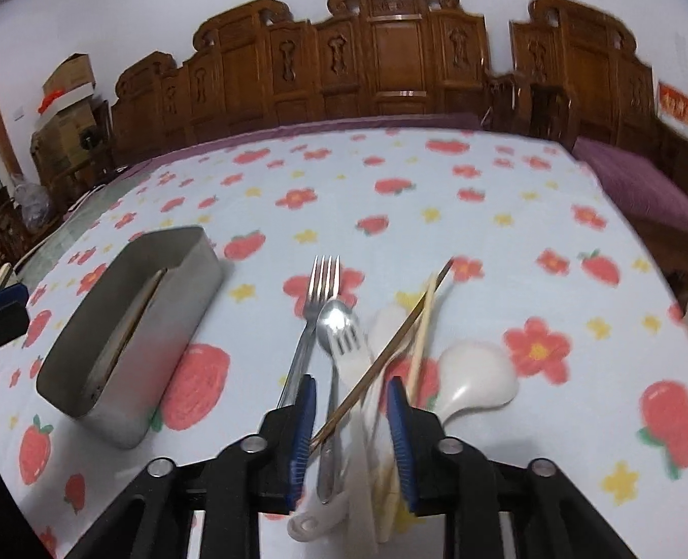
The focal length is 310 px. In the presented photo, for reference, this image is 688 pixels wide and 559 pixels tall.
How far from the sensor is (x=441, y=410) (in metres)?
0.156

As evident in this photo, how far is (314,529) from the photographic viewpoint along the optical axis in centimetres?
12.2

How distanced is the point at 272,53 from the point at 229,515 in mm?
1518

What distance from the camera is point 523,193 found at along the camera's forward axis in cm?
35.4

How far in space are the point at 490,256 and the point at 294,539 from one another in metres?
0.271

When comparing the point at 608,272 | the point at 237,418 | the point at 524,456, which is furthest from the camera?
the point at 608,272

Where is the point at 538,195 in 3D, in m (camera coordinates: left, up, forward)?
(-0.255, 0.118, 0.347)

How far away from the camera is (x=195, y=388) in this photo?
207 mm

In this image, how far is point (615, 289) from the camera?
21.4 cm

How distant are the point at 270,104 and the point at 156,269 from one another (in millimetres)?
1180

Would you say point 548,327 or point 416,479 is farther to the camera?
point 548,327

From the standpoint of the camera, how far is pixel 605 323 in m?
0.191

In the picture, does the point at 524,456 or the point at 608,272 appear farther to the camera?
the point at 608,272

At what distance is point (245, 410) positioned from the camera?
18.9 centimetres

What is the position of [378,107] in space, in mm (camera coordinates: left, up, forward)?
(-132, 693, 1115)

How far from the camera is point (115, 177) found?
138.4cm

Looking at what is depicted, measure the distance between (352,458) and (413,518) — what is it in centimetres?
4.9

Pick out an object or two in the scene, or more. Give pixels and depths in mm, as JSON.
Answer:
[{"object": "metal fork", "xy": [313, 312], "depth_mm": 244}]
